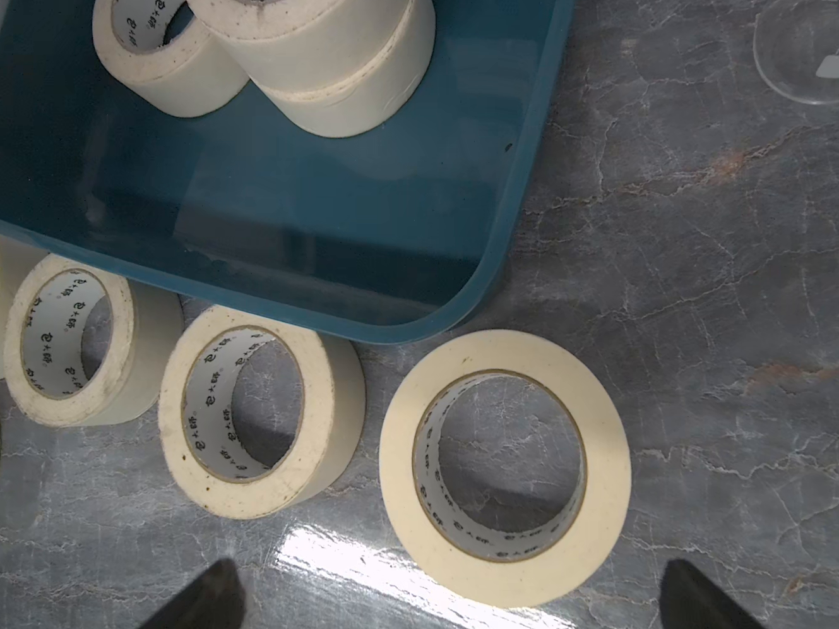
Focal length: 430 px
[request] How far is it from the fingertips to the roll at pixel [242, 488]? No need to be exact.
[reply] around 174 millimeters
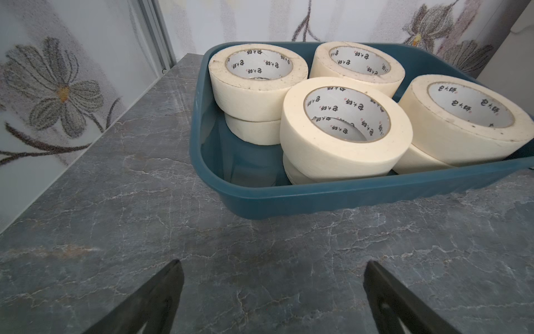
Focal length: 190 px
[request] How far is it from the fingertips to the art tape roll at pixel [254, 72]? No need to be exact.
[reply] around 225 millimeters
